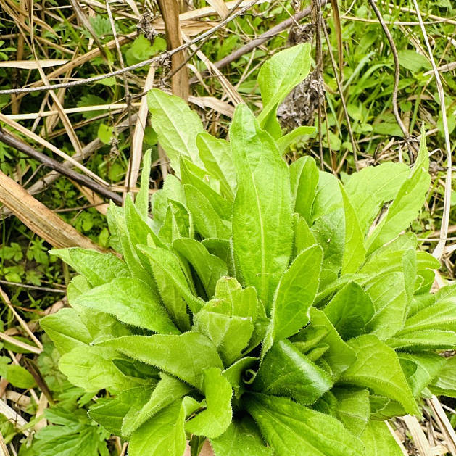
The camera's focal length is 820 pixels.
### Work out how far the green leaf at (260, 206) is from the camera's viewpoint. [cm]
about 41.2 cm

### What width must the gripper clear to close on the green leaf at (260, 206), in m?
about 0.029 m

